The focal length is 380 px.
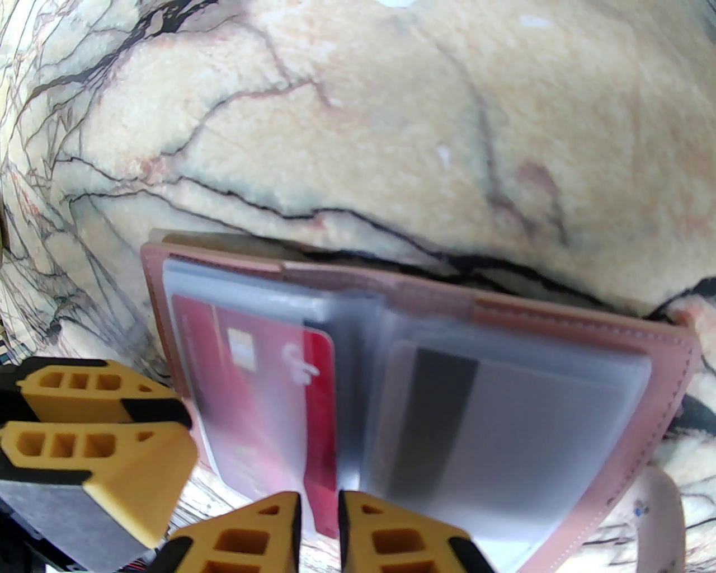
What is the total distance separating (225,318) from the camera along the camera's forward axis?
0.306 ft

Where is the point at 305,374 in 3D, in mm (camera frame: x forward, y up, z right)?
(85, -19, -4)

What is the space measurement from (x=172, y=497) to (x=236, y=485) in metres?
0.04

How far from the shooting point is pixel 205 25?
80 millimetres

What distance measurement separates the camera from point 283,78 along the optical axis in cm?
7.6

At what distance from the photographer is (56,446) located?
3.09 inches

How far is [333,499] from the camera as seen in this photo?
98 mm

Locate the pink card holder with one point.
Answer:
(643, 358)

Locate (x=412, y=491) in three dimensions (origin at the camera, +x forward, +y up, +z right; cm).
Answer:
(8.5, -5.3, 2.3)

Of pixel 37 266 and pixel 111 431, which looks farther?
pixel 37 266

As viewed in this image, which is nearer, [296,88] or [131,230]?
[296,88]

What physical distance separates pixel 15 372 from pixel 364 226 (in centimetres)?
13.3

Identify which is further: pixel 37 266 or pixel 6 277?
pixel 6 277

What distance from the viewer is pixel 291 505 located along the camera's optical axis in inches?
3.00

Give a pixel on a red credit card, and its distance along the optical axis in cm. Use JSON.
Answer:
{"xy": [319, 414], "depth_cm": 8.8}

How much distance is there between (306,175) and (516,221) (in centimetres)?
4.7

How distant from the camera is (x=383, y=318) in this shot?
0.08 m

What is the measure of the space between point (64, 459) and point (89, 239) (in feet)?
0.33

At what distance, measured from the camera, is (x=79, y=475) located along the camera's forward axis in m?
0.07
